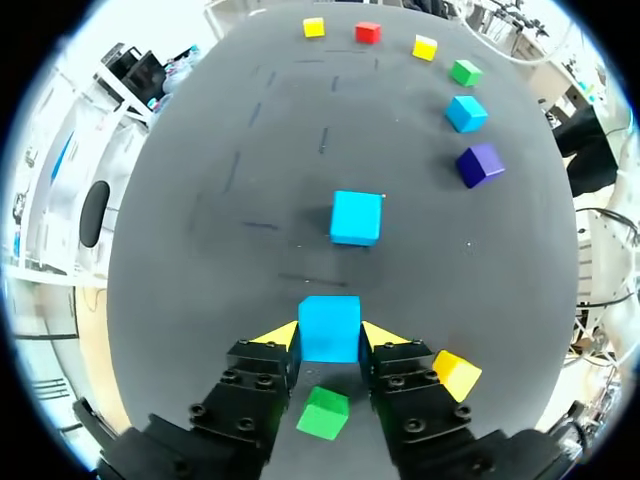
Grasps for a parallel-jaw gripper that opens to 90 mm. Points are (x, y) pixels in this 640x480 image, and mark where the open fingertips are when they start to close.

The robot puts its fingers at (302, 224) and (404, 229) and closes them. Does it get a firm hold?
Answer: Yes

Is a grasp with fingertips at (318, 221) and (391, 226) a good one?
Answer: Yes

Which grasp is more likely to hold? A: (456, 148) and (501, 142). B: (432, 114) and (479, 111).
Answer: B

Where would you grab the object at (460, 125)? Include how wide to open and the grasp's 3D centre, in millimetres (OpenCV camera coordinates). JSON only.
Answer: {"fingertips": [[443, 96], [484, 144]], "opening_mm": 73, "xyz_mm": [147, -138, 165]}

